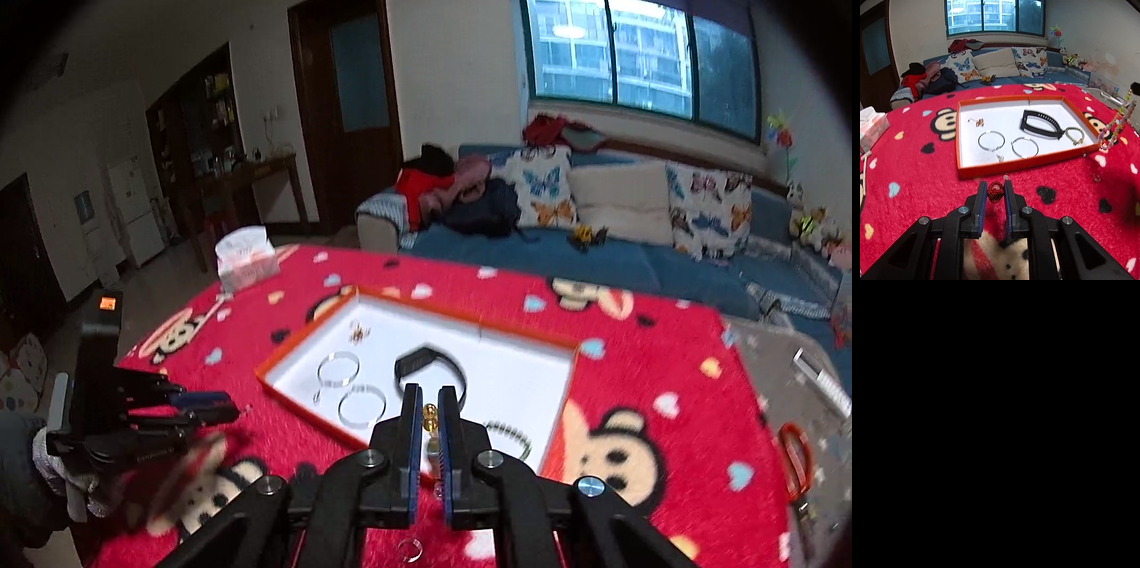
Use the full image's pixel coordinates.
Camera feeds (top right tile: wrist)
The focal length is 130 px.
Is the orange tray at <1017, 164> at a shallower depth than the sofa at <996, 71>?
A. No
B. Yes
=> B
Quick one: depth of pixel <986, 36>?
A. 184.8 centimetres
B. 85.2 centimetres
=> A
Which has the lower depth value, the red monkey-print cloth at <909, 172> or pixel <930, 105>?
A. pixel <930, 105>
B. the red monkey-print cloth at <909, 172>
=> B
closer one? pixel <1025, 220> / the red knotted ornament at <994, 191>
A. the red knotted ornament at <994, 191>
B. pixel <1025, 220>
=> B
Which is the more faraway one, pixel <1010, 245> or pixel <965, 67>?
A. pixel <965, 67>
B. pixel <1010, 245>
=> A
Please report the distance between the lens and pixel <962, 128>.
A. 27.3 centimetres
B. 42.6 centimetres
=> A
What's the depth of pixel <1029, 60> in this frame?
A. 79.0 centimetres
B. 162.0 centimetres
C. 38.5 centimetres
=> B
